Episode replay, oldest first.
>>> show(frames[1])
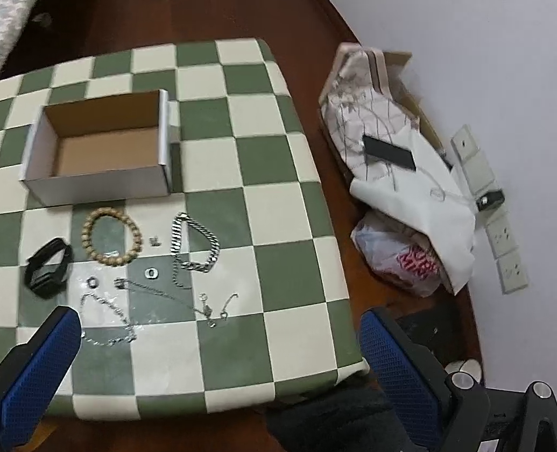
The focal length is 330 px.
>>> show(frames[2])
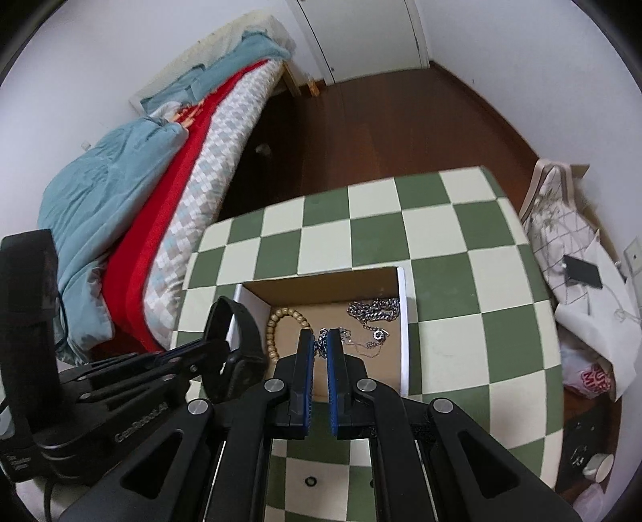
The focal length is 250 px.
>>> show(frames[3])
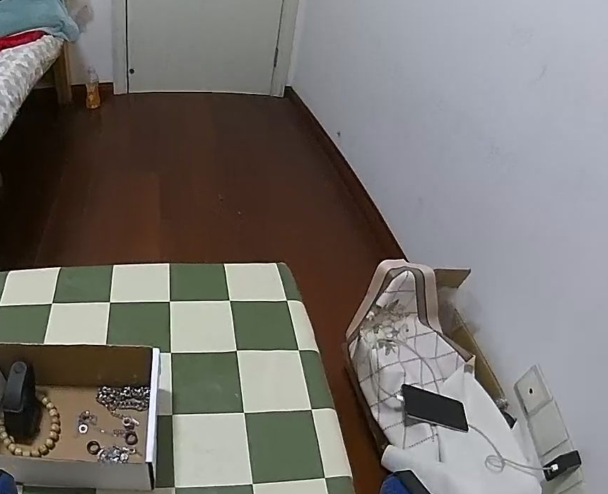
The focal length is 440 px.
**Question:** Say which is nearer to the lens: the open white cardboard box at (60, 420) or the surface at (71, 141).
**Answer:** Should be the open white cardboard box at (60, 420).

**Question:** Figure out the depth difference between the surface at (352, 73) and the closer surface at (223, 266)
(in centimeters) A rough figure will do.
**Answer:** 105 cm more distance.

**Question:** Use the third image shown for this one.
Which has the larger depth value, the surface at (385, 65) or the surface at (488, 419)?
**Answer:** That's the surface at (385, 65).

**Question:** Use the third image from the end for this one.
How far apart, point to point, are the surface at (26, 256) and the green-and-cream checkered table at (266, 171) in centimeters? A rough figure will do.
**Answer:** It's about 33 cm.

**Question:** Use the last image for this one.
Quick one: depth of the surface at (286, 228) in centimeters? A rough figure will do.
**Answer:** That's 143 cm.

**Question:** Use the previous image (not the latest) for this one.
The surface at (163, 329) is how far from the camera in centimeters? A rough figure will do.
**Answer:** Close to 40 cm.

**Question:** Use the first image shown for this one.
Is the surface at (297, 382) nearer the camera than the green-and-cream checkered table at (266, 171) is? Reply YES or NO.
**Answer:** YES

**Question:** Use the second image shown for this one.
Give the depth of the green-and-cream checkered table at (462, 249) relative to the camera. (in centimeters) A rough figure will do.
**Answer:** Estimated at 27 cm.

